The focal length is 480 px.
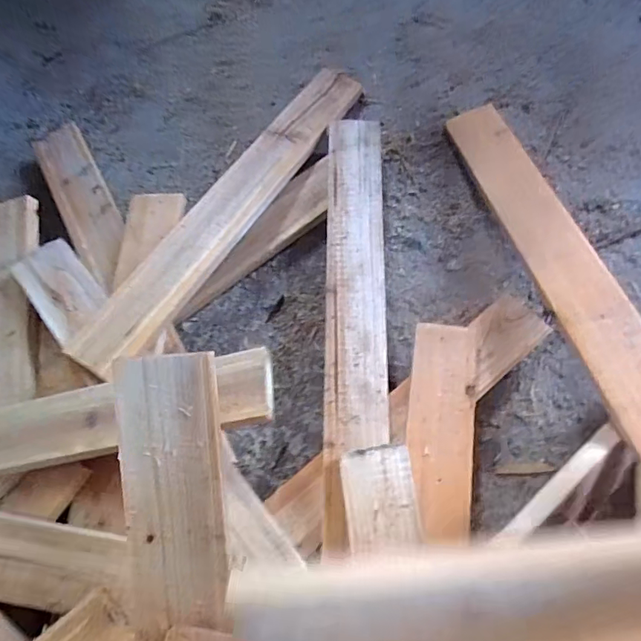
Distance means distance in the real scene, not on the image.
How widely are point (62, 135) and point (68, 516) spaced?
47.7 centimetres

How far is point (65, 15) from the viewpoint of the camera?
0.696 m

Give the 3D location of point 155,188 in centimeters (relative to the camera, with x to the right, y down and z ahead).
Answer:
(-21.4, -17.0, 62.4)

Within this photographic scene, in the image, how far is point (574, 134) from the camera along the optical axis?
60.4 centimetres

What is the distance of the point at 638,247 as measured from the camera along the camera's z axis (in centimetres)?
54.5

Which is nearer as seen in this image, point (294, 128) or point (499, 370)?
point (499, 370)

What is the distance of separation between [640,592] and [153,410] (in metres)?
0.270

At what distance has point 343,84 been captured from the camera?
0.628 metres

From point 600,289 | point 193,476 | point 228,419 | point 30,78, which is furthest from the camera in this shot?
point 30,78

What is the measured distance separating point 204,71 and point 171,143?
0.401ft

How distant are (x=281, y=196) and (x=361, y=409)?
0.879 feet

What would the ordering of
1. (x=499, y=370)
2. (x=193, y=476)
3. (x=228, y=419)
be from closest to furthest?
(x=193, y=476) < (x=228, y=419) < (x=499, y=370)

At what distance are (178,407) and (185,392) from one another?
10mm

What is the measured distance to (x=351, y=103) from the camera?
0.628 metres

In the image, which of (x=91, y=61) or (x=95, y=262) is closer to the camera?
(x=95, y=262)

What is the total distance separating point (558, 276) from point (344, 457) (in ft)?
0.887

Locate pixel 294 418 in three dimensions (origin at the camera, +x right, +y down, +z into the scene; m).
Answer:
(-0.028, 0.105, 0.518)

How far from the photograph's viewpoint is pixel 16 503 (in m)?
0.444

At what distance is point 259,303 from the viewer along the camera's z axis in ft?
1.850

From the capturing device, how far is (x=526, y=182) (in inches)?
21.05

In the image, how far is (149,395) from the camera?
297 millimetres

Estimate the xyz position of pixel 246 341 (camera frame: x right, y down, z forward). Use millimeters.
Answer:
(-84, 24, 550)

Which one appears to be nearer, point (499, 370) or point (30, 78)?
point (499, 370)
